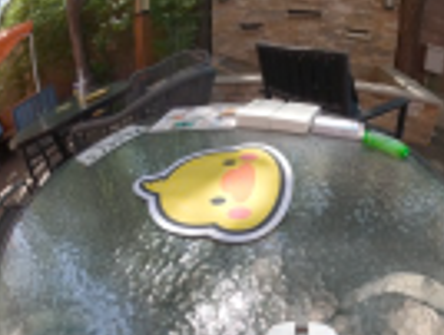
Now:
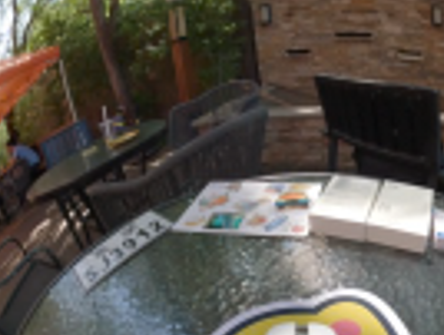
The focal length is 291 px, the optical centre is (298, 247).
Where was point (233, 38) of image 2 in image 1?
[191, 12]
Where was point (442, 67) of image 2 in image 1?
[387, 46]
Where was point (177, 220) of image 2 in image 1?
[151, 126]
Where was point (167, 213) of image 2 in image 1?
[143, 124]
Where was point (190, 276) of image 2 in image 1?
[161, 147]
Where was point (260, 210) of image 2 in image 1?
[206, 118]
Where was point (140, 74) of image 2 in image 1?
[101, 46]
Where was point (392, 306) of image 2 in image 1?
[279, 151]
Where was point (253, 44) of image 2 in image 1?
[209, 19]
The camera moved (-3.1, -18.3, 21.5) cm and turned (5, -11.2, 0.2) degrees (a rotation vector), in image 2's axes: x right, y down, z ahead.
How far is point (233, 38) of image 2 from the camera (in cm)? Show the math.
In image 1: (191, 12)
Lens distortion: too large to triangulate
Depth ≈ 283.5 cm
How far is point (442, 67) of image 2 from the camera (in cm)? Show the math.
In image 1: (387, 46)
Lens distortion: too large to triangulate
Depth ≈ 293.4 cm
